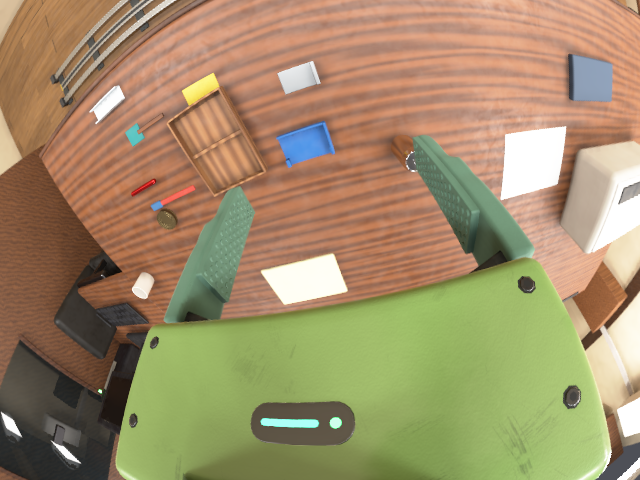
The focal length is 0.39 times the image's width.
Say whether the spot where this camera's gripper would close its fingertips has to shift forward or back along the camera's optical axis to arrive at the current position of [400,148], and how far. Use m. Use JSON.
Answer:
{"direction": "forward", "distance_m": 0.408}

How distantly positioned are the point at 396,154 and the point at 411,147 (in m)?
0.06

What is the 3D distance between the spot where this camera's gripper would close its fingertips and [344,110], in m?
0.51

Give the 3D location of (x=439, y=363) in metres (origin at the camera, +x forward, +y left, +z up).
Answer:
(0.035, -0.020, -0.021)

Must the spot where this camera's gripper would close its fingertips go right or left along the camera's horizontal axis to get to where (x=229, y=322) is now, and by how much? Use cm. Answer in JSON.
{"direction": "left", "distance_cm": 2.6}

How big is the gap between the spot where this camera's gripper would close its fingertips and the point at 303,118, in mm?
510

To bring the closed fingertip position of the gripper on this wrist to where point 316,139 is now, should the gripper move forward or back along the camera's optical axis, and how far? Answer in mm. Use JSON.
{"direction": "forward", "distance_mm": 466}

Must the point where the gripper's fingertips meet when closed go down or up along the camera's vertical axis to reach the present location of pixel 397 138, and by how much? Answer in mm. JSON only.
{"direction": "up", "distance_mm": 223}

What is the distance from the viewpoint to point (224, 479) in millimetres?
28

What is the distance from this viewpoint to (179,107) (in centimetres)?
52.4

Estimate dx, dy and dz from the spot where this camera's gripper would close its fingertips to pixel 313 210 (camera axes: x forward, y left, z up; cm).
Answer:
(61.2, 2.4, 5.2)

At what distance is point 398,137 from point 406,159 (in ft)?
0.33

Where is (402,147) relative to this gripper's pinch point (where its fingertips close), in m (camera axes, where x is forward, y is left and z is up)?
(0.401, -0.191, 0.182)

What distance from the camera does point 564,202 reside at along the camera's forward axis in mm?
723

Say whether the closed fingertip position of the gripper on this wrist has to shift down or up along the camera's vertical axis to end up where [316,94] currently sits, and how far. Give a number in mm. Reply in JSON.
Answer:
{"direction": "up", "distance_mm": 315}

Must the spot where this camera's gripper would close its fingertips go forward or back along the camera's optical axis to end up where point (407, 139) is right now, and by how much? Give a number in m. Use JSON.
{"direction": "forward", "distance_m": 0.415}

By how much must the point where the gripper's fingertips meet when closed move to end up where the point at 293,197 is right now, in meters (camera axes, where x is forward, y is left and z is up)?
(0.581, 0.082, 0.087)

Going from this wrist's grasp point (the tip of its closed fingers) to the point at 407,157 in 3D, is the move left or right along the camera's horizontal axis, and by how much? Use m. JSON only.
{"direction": "right", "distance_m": 0.194}

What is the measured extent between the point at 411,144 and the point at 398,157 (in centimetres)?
4.8

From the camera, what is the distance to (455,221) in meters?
0.09
